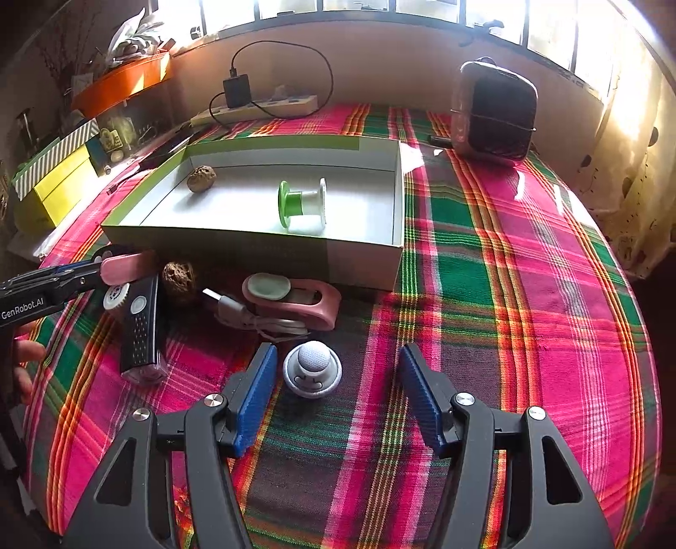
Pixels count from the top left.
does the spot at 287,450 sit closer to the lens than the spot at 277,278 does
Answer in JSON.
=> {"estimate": true}
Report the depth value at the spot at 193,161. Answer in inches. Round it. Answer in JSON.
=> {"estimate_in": 10}
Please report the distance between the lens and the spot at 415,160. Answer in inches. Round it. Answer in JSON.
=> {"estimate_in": 10}
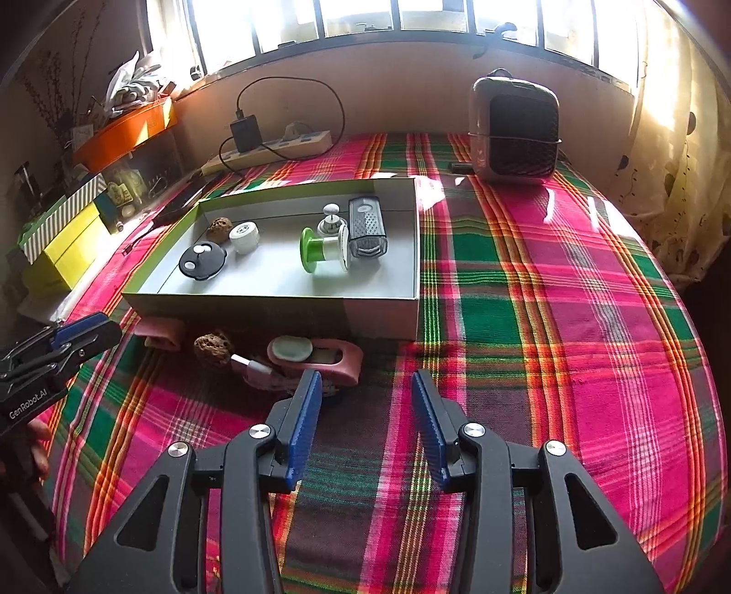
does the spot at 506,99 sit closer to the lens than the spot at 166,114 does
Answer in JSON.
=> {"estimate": true}
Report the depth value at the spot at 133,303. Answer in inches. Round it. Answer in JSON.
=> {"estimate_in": 7}
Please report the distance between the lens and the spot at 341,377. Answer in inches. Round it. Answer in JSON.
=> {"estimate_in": 5}
